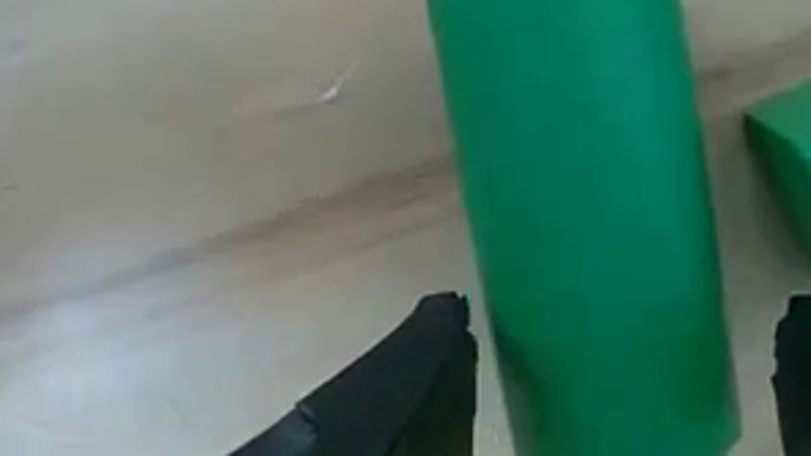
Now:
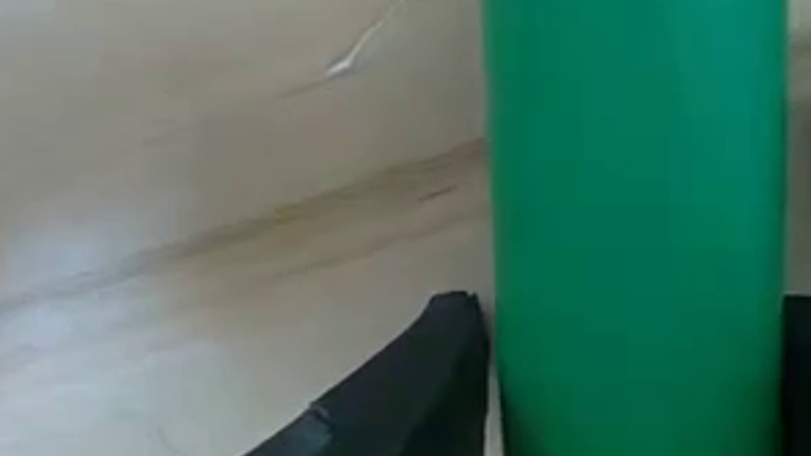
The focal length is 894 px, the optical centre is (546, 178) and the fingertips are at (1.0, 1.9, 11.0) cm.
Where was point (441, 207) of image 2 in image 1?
[421, 210]
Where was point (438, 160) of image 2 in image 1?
[417, 169]
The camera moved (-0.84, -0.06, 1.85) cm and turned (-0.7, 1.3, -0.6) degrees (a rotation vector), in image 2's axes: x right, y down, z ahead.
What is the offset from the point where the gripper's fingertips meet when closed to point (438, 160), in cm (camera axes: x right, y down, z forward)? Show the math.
Match in image 1: (417, 169)
Lens distortion: small
With the camera's turn undone = (417, 169) rotated by (0.7, -1.3, 0.6) degrees = (396, 157)
Parallax in x = 396 − 438 = -42 px
Pixels from centre = 396 − 546 = -150 px
Depth = (focal length × move right − pixels from centre × move ahead) / parallax = (894 × (-0.84) − (-150) × 1.85) / (-42) = (-750.96 − (-277.5)) / (-42) = -473.46 / (-42) = 11.3 cm
Right of the camera = (x − centre x) × depth / focal length = (438 − 546) × 11.3 / 894 = -1.4 cm
Down from the camera = (y − centre y) × depth / focal length = (160 − 178) × 11.3 / 894 = -0.2 cm
Offset = (right, down, depth) − fingertips = (-1.4, -0.2, 11.3) − (1.0, 1.9, 11.0) = (-2.4, -2.1, 0.3) cm
Between the fingers? no
